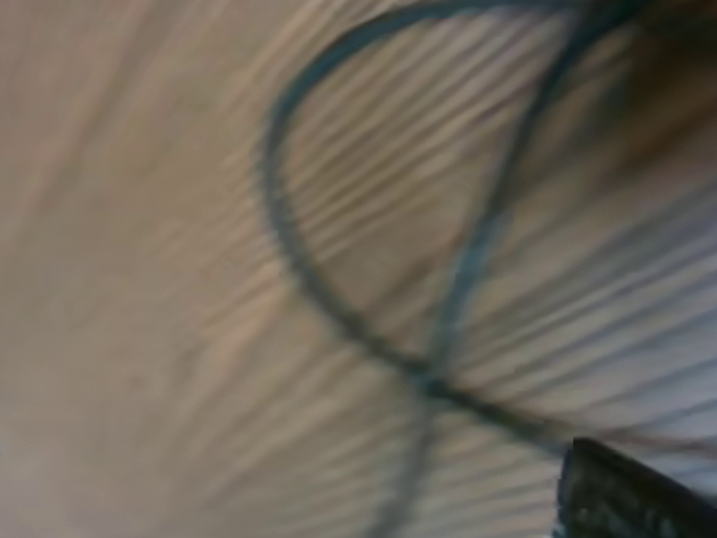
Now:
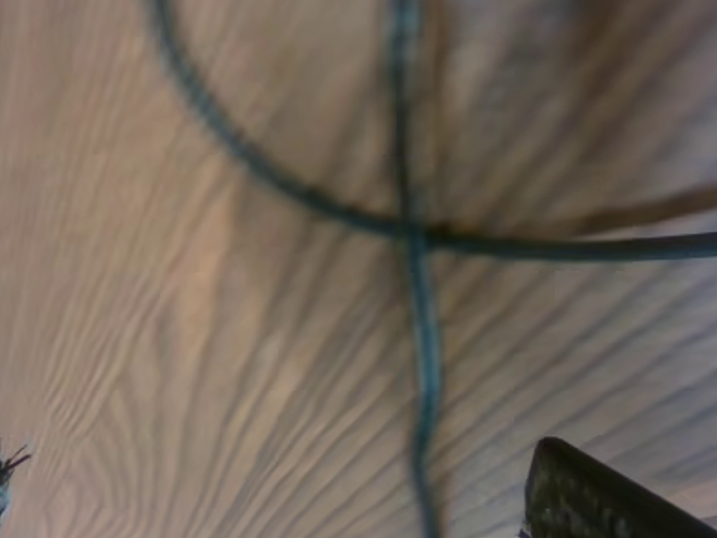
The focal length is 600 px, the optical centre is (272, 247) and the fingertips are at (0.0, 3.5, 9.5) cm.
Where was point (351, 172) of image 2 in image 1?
[393, 314]
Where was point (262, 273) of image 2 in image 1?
[287, 355]
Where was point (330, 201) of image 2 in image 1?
[363, 330]
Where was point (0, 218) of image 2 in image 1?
[65, 225]
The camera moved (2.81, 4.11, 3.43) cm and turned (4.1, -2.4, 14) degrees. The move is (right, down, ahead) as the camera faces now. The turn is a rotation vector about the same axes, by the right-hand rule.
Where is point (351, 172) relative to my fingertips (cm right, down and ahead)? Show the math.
In image 1: (393, 314)
Lens distortion: small
With the camera's turn undone = (393, 314) rotated by (-4.1, 2.4, -14) degrees = (439, 323)
Shift in y = 323 − 172 = 151 px
Pixels from centre = 323 − 247 = 76 px
Depth = (focal length × move down − pixels from centre × move ahead) ÷ shift = (600 × 4.11 − 76 × 3.43) ÷ 151 = (2466 − 260.68) ÷ 151 = 2205.32 ÷ 151 = 14.6 cm
Right of the camera = (x − centre x) × depth ÷ focal length = (351 − 272) × 14.6 ÷ 600 = 1.9 cm
Down from the camera = (y − centre y) × depth ÷ focal length = (172 − 247) × 14.6 ÷ 600 = -1.8 cm
Offset = (right, down, depth) − fingertips = (1.9, -1.8, 14.6) − (0.0, 3.5, 9.5) = (1.9, -5.3, 5.1) cm
Would closing now pinch that exact spot? no
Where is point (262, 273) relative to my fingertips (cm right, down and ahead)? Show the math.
In image 1: (287, 355)
Lens distortion: small
With the camera's turn undone = (287, 355) rotated by (-4.1, 2.4, -14) degrees = (344, 390)
Shift in y = 390 − 273 = 117 px
Pixels from centre = 390 − 247 = 143 px
Depth = (focal length × move down − pixels from centre × move ahead) ÷ shift = (600 × 4.11 − 143 × 3.43) ÷ 117 = (2466 − 490.49) ÷ 117 = 1975.51 ÷ 117 = 16.9 cm
Right of the camera = (x − centre x) × depth ÷ focal length = (262 − 272) × 16.9 ÷ 600 = -0.3 cm
Down from the camera = (y − centre y) × depth ÷ focal length = (273 − 247) × 16.9 ÷ 600 = 0.7 cm
Offset = (right, down, depth) − fingertips = (-0.3, 0.7, 16.9) − (0.0, 3.5, 9.5) = (-0.3, -2.8, 7.4) cm
Would closing now pinch that exact spot? no
